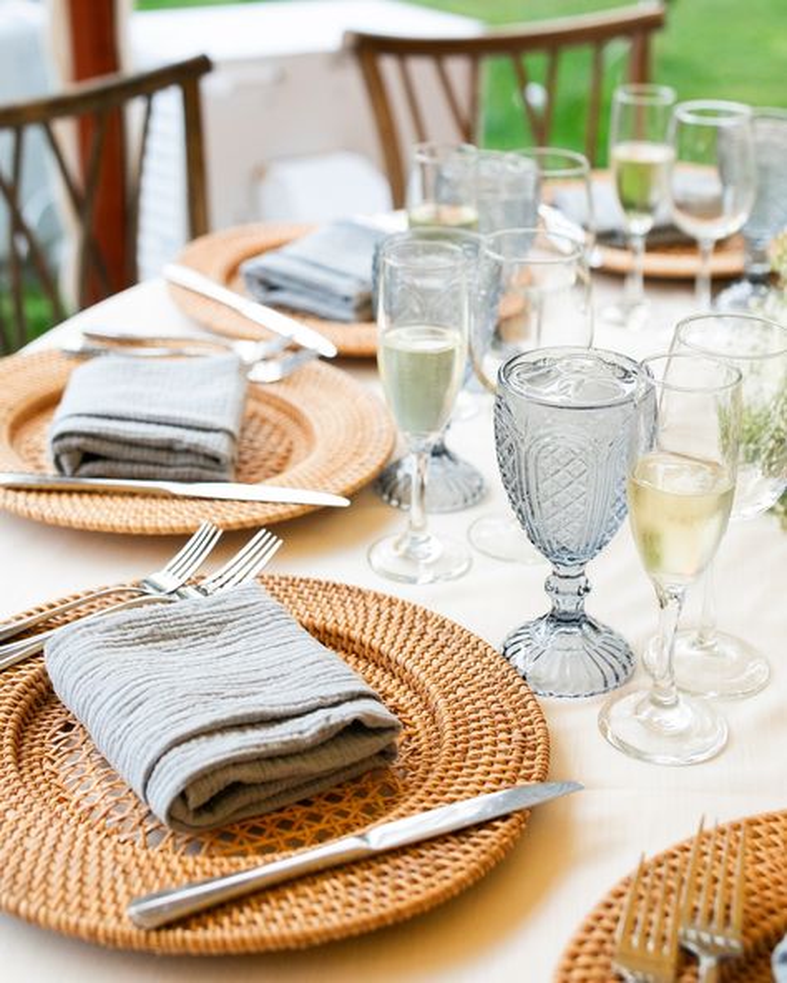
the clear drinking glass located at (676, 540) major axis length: 199 mm
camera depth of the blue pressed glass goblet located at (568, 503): 1131 mm
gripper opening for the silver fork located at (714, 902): 25 mm
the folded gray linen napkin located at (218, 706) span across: 120 mm
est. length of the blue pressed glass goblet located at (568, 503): 179 mm
